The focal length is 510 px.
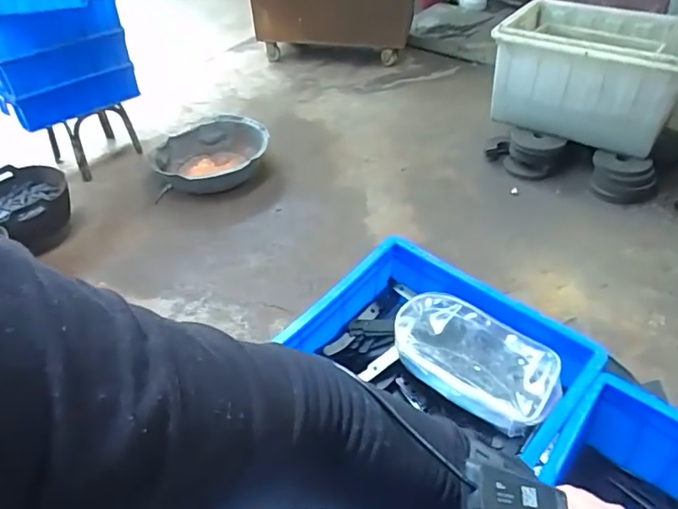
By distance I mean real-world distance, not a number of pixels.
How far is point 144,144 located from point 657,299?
2.159m

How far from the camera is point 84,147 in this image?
226.0 cm

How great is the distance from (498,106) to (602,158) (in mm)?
450

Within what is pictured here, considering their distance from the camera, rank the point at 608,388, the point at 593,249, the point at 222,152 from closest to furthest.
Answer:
the point at 608,388 → the point at 593,249 → the point at 222,152

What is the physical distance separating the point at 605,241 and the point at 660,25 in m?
0.977

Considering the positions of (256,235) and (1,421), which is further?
(256,235)

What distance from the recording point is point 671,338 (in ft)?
4.776

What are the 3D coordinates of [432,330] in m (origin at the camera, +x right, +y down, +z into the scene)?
(0.117, 0.095, 0.633)

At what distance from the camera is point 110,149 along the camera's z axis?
236.2 centimetres

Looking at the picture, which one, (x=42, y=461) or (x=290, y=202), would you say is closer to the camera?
(x=42, y=461)

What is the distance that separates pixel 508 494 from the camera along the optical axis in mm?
298

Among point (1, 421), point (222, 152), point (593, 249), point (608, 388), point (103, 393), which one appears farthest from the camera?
point (222, 152)

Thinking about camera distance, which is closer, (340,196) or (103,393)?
(103,393)

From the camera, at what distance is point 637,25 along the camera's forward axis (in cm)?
202.2

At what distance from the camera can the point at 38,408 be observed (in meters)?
0.141

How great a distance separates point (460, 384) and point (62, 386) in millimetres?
499

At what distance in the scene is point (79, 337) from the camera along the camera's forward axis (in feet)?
0.522

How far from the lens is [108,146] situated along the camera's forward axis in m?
2.374

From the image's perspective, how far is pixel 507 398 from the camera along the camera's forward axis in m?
0.570

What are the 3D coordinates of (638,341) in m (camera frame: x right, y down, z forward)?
(0.796, 0.232, 1.347)

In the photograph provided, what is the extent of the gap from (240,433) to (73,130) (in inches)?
92.70

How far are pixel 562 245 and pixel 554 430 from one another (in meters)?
1.394

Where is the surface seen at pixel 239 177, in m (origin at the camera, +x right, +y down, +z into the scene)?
(-0.410, -0.317, 2.095)
